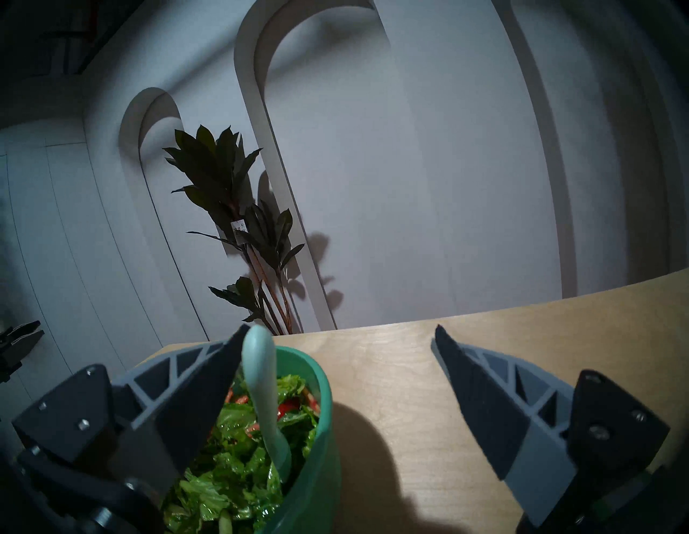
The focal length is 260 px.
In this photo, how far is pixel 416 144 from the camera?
4.226 ft

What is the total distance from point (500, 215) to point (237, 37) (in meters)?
1.646

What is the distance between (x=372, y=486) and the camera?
0.547 ft

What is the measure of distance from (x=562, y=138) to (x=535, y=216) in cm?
44.6

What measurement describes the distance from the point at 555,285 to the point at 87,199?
3.294 metres

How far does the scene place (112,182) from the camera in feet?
6.104

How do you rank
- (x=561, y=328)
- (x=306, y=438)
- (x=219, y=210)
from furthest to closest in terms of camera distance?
(x=219, y=210) > (x=561, y=328) > (x=306, y=438)

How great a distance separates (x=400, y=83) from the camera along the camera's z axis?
1.219 m

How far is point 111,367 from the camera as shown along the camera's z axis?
71.82 inches

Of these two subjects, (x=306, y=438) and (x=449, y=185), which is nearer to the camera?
(x=306, y=438)

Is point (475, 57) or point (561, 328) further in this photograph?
point (475, 57)

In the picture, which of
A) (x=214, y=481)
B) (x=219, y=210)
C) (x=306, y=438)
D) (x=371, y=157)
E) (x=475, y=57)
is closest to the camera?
(x=214, y=481)

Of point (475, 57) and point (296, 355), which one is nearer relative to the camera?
point (296, 355)

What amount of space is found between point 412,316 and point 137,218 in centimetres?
217.7

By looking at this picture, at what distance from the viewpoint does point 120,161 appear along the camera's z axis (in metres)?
1.773

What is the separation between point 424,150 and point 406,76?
334 millimetres

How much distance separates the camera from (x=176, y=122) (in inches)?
67.48

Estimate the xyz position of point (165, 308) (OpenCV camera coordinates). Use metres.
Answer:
(-1.490, 0.348, 2.084)

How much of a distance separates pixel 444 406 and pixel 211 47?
193.5cm

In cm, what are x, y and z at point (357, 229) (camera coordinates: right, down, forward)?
(9.3, -22.3, 153.5)

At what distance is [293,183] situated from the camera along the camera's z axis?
1584 mm

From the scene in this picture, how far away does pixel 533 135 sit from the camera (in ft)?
3.142

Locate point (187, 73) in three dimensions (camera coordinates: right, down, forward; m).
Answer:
(-0.941, -1.187, 1.366)
